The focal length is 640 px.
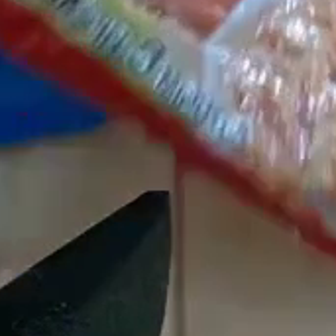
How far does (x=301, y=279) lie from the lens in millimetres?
148

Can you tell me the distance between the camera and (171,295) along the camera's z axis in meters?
0.143

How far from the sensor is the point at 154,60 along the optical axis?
9.1 centimetres

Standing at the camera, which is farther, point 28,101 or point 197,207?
point 197,207

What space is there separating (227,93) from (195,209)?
52mm

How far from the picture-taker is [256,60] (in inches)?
3.95

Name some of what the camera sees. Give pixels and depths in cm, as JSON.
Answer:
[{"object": "red Roast Beef packet", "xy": [311, 0], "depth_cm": 10.5}]

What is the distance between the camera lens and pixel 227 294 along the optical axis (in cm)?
14.5

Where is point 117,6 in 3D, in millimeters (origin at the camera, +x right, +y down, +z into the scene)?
(-7, -22, 88)

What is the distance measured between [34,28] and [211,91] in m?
0.027

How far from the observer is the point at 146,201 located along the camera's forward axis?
4.12 inches

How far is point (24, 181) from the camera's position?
0.141 metres

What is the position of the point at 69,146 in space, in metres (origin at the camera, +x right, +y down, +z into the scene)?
(-0.020, -0.005, 0.143)

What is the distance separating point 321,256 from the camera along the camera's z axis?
14.9 centimetres

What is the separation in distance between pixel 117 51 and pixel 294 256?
0.078 m

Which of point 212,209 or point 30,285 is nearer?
point 30,285

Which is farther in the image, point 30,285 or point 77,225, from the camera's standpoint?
point 77,225

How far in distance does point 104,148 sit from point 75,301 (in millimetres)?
74
